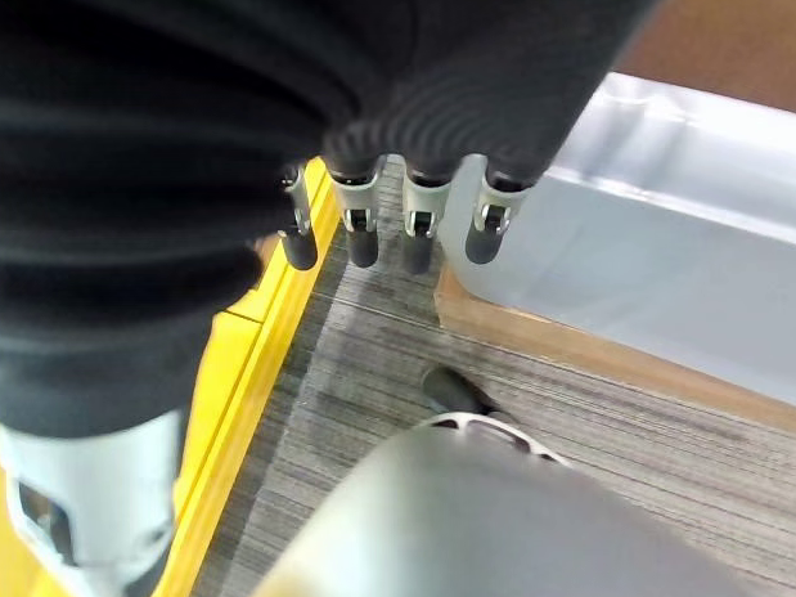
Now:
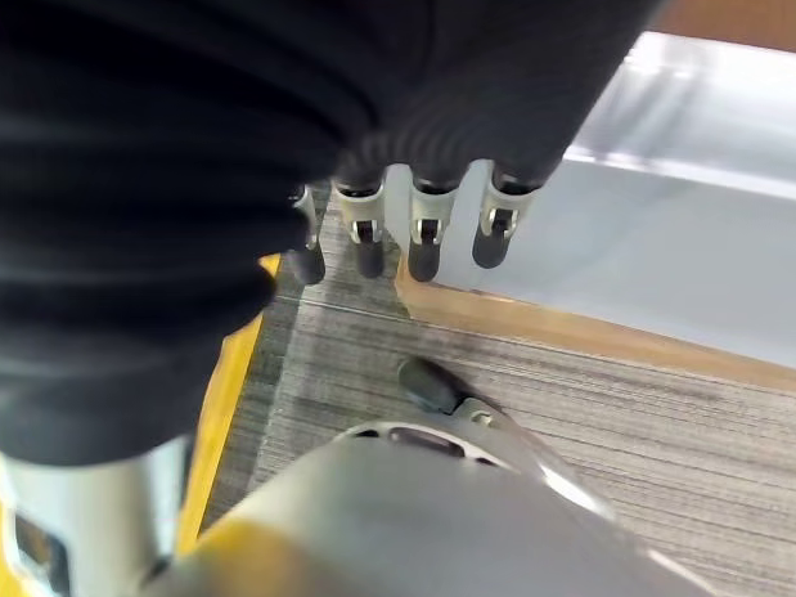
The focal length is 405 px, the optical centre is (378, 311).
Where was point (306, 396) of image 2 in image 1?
[330, 393]
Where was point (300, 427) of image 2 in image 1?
[321, 422]
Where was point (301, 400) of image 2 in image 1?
[325, 396]
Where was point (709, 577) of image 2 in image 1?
out of view
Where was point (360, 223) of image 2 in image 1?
moved
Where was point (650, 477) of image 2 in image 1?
[666, 511]
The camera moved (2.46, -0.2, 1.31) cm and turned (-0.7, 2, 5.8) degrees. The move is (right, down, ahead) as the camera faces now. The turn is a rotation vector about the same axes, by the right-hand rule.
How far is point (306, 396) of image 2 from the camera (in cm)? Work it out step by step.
In image 1: (330, 393)
Lens distortion: small
With the camera's turn undone = (330, 393) rotated by (0.7, -2, -5.8) degrees = (324, 393)
Shift in x = 324 − 306 = 18 px
Pixels from centre = 324 − 378 = -54 px
Depth = (focal length × move right − pixels from centre × move ahead) / shift = (405 × 2.46 − (-54) × 1.31) / 18 = (996.3 − (-70.74)) / 18 = 1067.04 / 18 = 59.3 cm
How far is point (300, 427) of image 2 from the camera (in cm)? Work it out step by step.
In image 1: (321, 422)
Lens distortion: small
With the camera's turn undone = (321, 422) rotated by (0.7, -2, -5.8) degrees = (318, 423)
Shift in x = 318 − 300 = 18 px
Pixels from centre = 318 − 378 = -60 px
Depth = (focal length × move right − pixels from centre × move ahead) / shift = (405 × 2.46 − (-60) × 1.31) / 18 = (996.3 − (-78.6)) / 18 = 1074.9 / 18 = 59.7 cm
